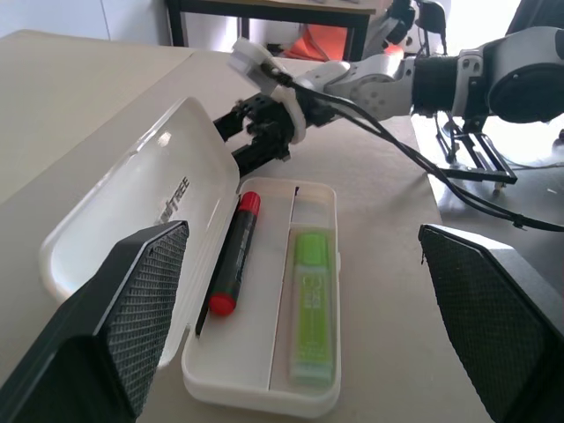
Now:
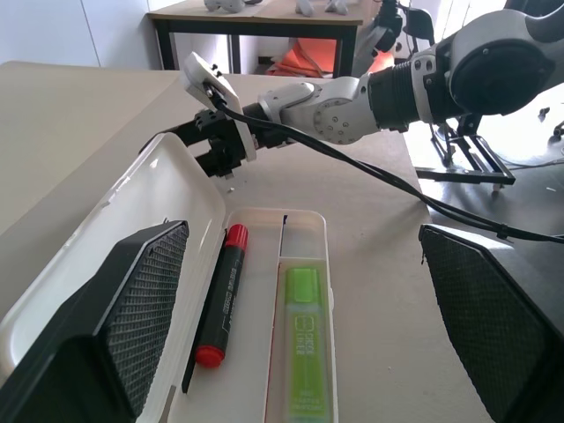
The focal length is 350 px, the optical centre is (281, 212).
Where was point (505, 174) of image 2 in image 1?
[507, 174]
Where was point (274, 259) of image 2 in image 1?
[285, 224]
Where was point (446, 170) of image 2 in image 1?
[449, 166]
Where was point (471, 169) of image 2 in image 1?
[473, 167]
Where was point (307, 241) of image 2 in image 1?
[314, 213]
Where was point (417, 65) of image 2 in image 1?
moved
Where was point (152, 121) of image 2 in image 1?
[165, 94]
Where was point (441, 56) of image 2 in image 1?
moved
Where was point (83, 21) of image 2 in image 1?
out of view
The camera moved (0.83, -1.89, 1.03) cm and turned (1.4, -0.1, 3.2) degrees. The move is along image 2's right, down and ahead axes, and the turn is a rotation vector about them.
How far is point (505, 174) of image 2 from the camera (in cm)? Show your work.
In image 1: (507, 174)
Lens distortion: small
Corrected for the turn = (507, 174) rotated by (-1.4, 0.1, -3.2) degrees = (505, 170)
Shift in y = 170 - 174 = -4 px, too small to triangulate
Estimated depth ≈ 124.4 cm
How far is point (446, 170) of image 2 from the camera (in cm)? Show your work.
In image 1: (449, 166)
Lens distortion: small
Corrected for the turn = (449, 166) rotated by (-1.4, 0.1, -3.2) degrees = (447, 165)
Shift in y = 165 - 170 = -5 px, too small to triangulate
Estimated depth ≈ 137.6 cm
